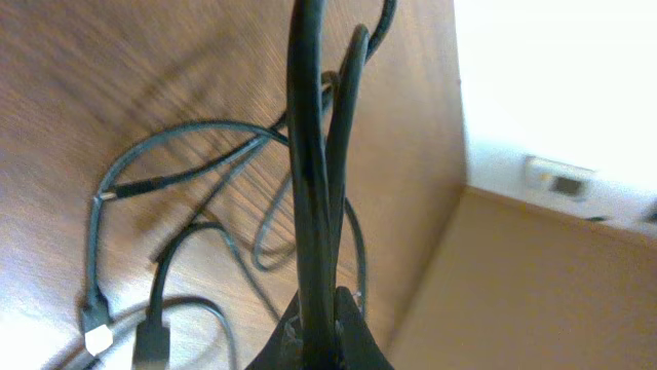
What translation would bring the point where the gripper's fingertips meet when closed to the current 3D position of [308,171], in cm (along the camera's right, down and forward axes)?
(-0.3, -3.7, -2.5)

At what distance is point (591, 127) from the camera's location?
22.57 inches

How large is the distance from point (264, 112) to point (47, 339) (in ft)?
0.638

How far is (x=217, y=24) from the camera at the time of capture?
0.208 metres

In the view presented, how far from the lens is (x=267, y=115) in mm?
264

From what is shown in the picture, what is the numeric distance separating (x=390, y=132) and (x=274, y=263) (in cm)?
23.5

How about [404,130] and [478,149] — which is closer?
[404,130]

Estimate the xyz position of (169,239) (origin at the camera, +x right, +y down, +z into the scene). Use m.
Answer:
(-0.110, 0.037, 0.228)

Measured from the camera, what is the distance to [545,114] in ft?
1.957

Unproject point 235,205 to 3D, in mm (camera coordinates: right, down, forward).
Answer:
(-75, 16, 267)

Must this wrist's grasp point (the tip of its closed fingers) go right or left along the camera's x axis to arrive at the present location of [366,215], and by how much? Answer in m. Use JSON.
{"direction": "right", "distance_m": 0.054}

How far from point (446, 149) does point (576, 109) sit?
223mm

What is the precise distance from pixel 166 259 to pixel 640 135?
0.706 m

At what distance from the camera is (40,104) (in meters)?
0.151

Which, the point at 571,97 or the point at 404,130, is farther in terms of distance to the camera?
the point at 571,97

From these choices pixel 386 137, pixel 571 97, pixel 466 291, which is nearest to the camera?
pixel 386 137

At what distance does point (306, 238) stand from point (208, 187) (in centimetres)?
18.9

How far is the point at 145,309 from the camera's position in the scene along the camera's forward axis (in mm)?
229

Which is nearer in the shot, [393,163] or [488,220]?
[393,163]

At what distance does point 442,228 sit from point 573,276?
0.309 m

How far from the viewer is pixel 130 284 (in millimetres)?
215

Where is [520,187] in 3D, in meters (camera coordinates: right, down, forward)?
(0.486, 0.005, 0.840)

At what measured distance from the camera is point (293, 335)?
65 millimetres

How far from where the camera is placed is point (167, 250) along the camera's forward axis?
0.753 ft

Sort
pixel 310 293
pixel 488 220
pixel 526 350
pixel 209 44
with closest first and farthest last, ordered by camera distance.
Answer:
1. pixel 310 293
2. pixel 209 44
3. pixel 526 350
4. pixel 488 220

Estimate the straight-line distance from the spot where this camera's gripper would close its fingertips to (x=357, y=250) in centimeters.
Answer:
39.3

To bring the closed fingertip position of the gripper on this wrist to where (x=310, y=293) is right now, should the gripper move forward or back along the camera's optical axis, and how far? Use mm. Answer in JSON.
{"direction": "back", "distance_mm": 25}
